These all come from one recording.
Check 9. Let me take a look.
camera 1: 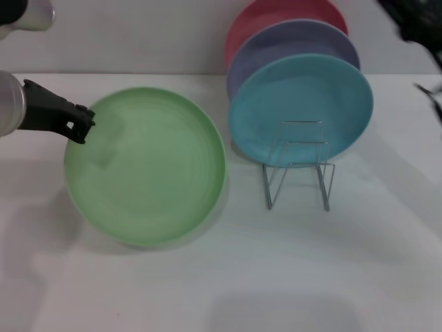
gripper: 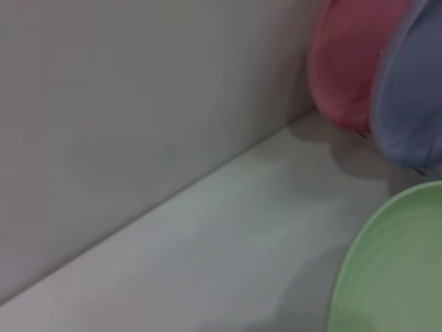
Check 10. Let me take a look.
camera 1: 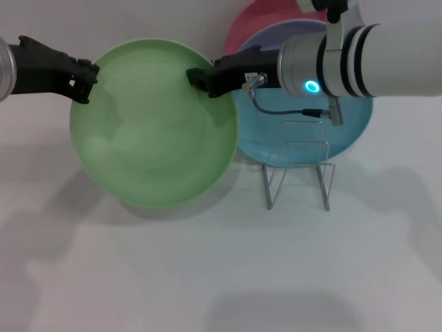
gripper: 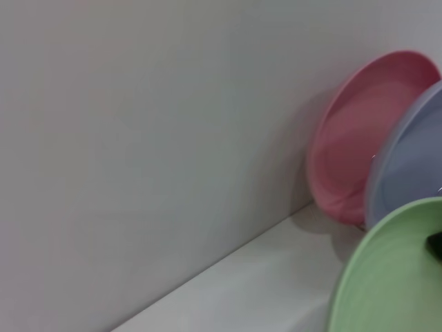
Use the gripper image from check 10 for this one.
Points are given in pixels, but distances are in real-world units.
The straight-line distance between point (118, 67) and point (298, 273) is 11 inches.
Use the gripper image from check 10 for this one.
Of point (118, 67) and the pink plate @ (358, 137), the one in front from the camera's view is point (118, 67).
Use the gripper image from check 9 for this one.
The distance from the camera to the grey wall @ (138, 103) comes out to 14 inches.
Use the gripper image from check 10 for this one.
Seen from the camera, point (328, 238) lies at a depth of 19 inches.
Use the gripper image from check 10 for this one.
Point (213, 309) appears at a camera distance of 17 inches.
